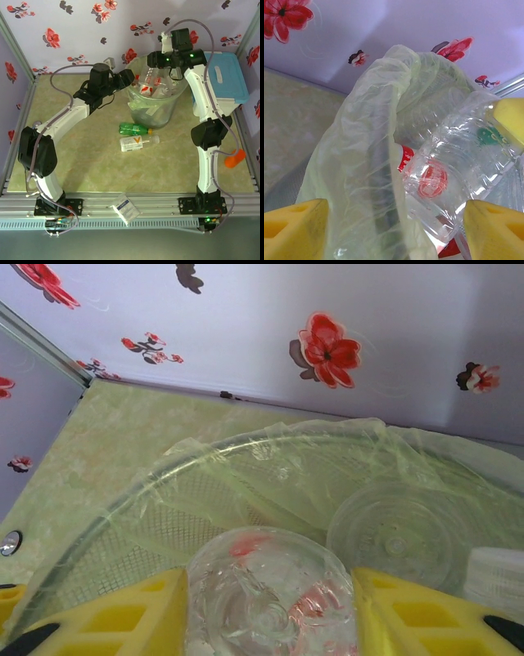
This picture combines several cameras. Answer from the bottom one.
Input: depth of the surface at (31, 463)
Output: Approx. 70 cm.
Input: Depth reading at the surface at (53, 500)?
Output: Approx. 58 cm.
Input: Based on this photo, what's the distance between the surface at (50, 482) and the surface at (127, 595)?
Output: Approx. 65 cm.
Input: How far does the surface at (50, 482) lie from the point of view of this shot?
Output: Approx. 60 cm.
